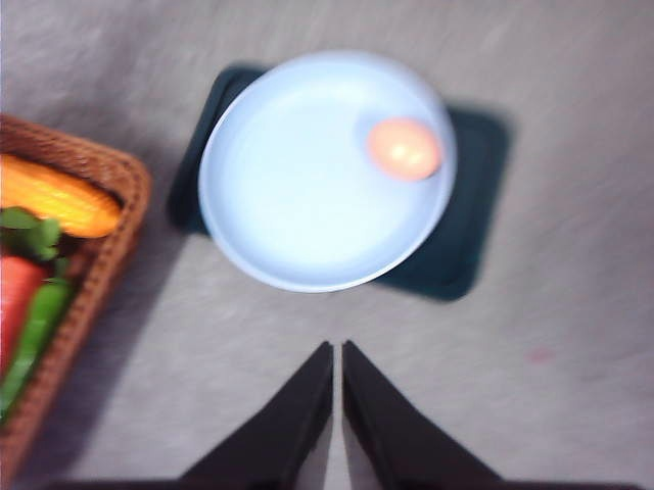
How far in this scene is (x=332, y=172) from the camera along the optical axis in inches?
15.22

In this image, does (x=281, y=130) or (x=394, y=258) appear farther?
(x=281, y=130)

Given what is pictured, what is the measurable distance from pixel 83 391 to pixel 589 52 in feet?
1.645

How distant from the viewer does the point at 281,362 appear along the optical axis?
14.10 inches

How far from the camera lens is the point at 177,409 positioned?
0.357 metres

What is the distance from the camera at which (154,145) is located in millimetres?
423

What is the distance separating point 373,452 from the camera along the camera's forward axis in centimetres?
7.3

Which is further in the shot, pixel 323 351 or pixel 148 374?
pixel 148 374

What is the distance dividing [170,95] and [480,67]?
28.3cm

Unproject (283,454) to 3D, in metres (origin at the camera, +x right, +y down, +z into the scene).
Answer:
(-0.008, 0.032, 0.071)

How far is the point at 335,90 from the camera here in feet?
1.293

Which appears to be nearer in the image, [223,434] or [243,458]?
[243,458]

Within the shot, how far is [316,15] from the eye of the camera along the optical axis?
0.437 meters

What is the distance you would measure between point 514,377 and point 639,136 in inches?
8.54

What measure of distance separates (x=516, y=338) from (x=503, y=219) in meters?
0.092

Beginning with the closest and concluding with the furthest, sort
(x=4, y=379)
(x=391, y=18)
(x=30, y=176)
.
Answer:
(x=4, y=379)
(x=30, y=176)
(x=391, y=18)

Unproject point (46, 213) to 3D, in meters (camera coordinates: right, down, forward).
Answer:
(-0.224, -0.023, 0.360)

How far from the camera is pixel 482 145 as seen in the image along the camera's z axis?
381mm

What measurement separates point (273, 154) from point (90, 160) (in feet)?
0.467

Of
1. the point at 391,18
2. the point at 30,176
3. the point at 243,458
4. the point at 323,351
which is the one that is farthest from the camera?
the point at 391,18

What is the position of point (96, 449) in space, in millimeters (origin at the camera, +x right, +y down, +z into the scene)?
(-184, 158, 356)

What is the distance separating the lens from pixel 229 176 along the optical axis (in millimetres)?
388

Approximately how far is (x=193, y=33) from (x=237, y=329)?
29.0 centimetres
